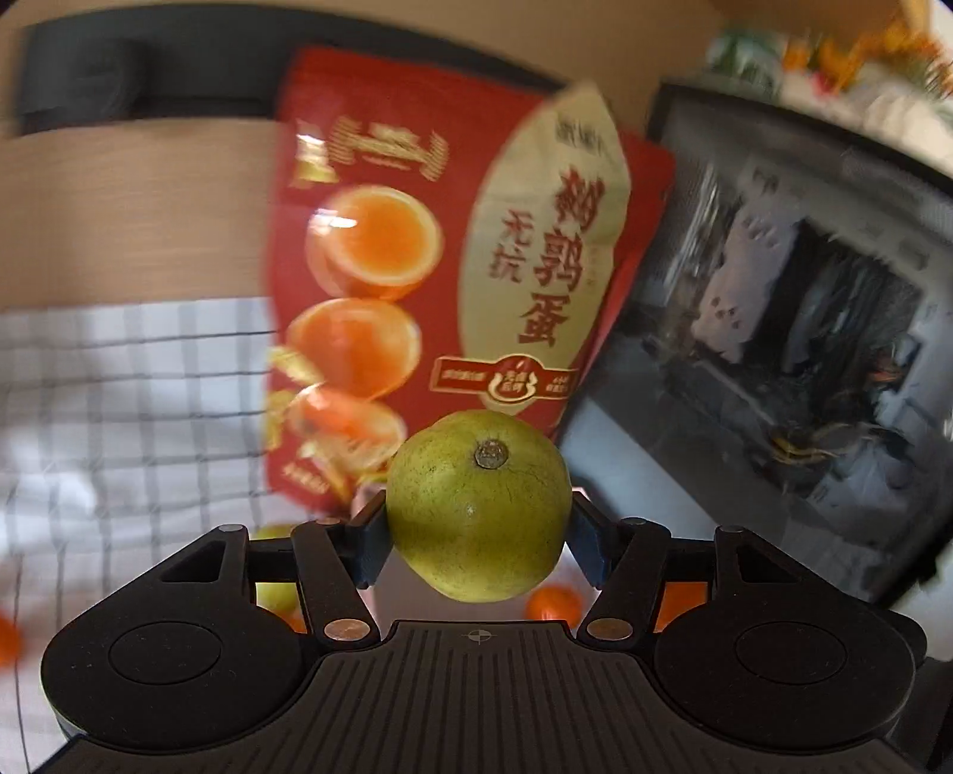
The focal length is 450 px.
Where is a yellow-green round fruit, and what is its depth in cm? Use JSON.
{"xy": [477, 487], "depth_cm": 10.7}
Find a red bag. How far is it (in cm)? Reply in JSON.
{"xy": [461, 232], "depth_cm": 25.5}
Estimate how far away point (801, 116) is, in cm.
19.1
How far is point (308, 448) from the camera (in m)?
0.323
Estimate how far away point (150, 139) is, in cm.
20.5
